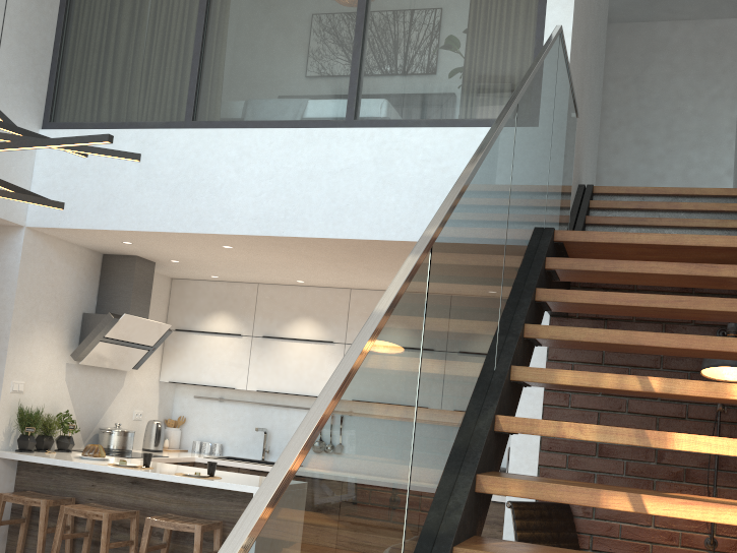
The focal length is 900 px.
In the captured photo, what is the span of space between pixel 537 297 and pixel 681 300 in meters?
0.53

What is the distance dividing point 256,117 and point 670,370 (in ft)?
9.79

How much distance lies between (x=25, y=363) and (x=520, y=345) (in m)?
4.24

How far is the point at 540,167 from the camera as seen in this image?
12.6ft

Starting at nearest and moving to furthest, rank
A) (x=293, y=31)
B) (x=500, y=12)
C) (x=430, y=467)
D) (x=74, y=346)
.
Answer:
(x=430, y=467)
(x=500, y=12)
(x=293, y=31)
(x=74, y=346)

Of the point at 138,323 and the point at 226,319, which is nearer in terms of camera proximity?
the point at 138,323

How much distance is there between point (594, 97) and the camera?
729 centimetres

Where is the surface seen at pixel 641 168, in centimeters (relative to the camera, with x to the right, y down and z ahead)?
(272, -108, 914)

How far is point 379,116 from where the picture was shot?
18.5ft

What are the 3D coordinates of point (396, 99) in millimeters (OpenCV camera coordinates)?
(174, -1093, 5626)

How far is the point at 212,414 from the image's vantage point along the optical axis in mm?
8172

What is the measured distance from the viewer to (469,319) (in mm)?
2531

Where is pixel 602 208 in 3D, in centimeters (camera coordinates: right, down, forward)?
(156, -45, 610)

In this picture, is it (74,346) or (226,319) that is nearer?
(74,346)

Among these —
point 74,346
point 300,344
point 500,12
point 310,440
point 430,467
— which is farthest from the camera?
point 300,344

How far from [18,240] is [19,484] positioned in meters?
1.70

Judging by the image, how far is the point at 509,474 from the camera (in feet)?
8.93

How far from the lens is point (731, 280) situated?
145 inches

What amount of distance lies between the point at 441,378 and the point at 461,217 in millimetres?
426

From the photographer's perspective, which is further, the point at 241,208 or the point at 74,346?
the point at 74,346

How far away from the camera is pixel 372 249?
5.78m

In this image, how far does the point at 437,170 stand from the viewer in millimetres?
5421

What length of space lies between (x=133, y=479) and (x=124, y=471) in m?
0.24
